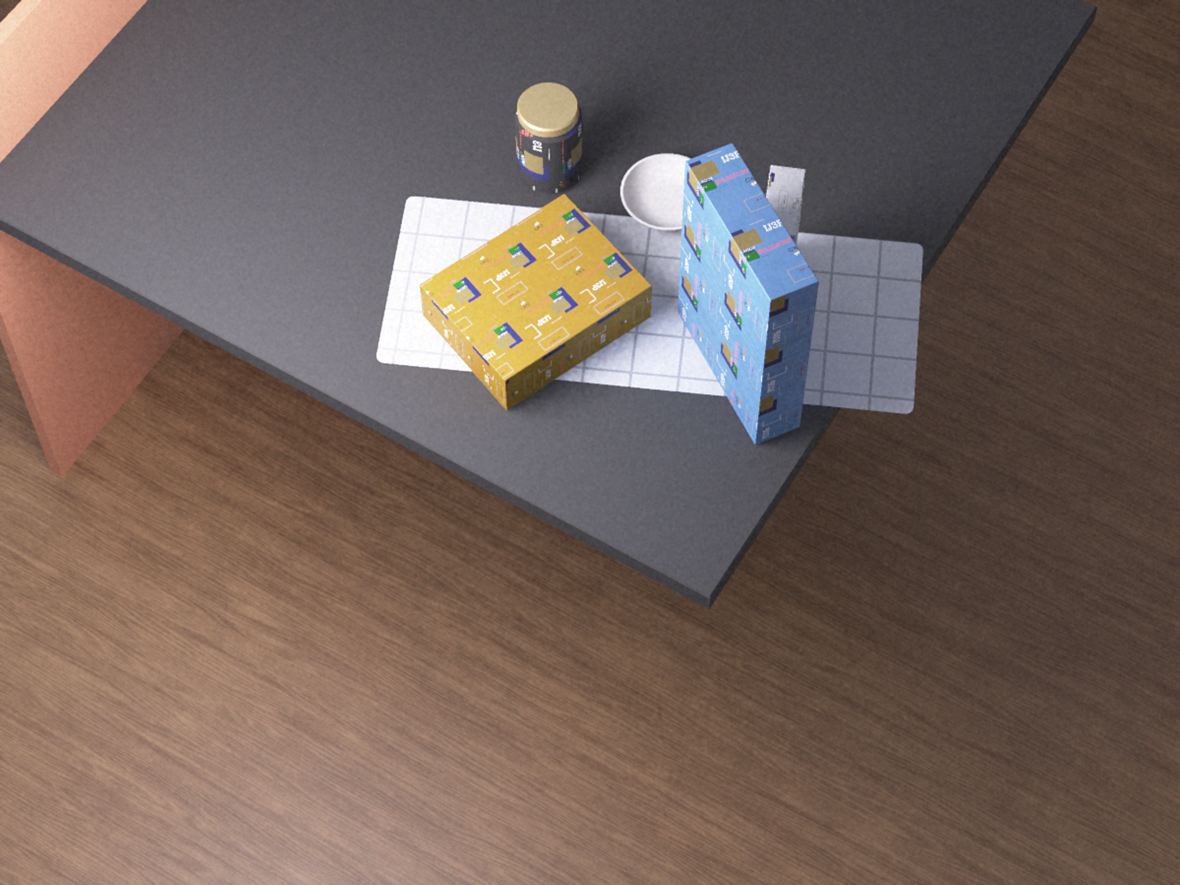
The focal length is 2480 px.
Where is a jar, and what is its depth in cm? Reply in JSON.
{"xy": [549, 138], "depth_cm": 287.2}
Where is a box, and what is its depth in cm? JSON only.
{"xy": [745, 293], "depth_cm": 260.3}
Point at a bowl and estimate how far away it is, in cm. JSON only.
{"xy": [656, 191], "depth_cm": 295.9}
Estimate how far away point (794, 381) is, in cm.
270.0
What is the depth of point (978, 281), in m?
3.679
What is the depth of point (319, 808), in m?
3.258
